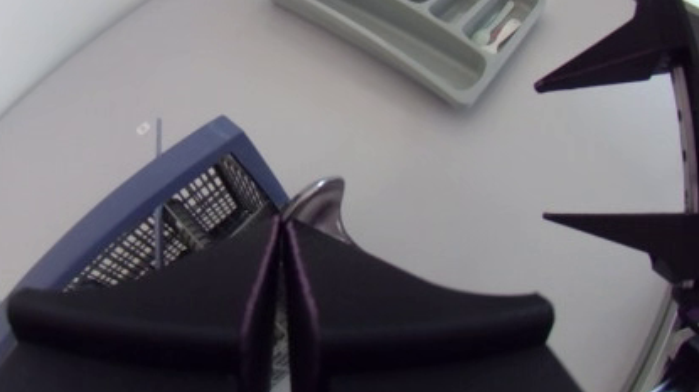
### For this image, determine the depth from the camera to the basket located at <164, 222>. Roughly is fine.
about 27 cm

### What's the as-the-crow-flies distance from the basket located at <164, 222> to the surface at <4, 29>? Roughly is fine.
about 48 cm

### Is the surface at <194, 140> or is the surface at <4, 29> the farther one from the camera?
the surface at <4, 29>

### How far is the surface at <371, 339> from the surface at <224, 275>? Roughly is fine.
about 3 cm

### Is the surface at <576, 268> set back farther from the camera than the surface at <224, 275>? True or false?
true

